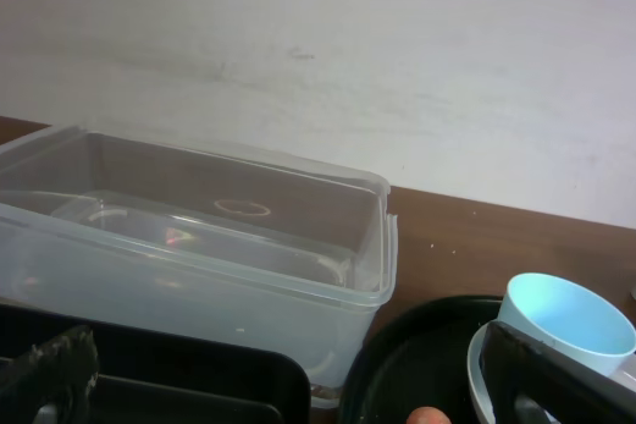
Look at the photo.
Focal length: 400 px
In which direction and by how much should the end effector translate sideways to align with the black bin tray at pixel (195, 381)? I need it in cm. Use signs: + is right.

-6.6

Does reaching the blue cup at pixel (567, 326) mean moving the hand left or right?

right

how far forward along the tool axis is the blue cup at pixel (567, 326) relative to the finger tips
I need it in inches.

6.0

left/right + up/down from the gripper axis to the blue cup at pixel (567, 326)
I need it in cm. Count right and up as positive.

20.6, -13.9

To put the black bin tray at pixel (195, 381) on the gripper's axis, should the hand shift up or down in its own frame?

down

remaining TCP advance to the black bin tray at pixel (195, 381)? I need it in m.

0.119

